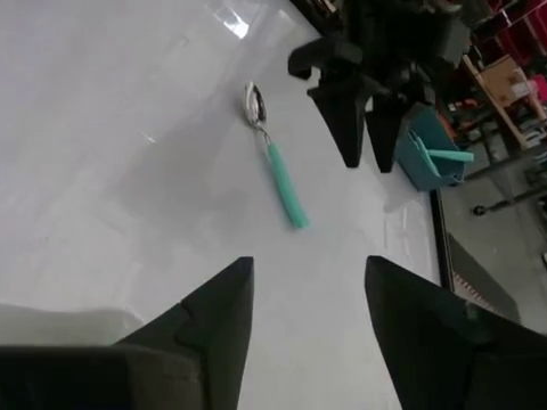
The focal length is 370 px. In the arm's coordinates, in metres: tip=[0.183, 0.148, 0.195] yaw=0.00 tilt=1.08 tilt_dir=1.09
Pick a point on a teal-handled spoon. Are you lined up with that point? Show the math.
Teal-handled spoon: pixel (274, 156)
Going straight down, the gripper lands at: (87, 351)
Error right in the picture ≈ 0.154 m
Error up in the picture ≈ 0.238 m
Picture right, in the arm's axes = (cos(yaw), sin(yaw)) = (cos(0.00), sin(0.00)) = (1.000, 0.000)
Picture up, in the arm's axes = (-sin(yaw), cos(yaw)) = (0.000, 1.000)
Move = error right · picture right + error up · picture up = 0.154 · (1.000, 0.000) + 0.238 · (0.000, 1.000) = (0.154, 0.238) m
Goal = tip + move = (0.183, 0.148) + (0.154, 0.238) = (0.337, 0.386) m
Length of the move = √(0.154² + 0.238²) = 0.283 m
Lined up (within 0.02 m)? 0.283 ≥ 0.02, so no
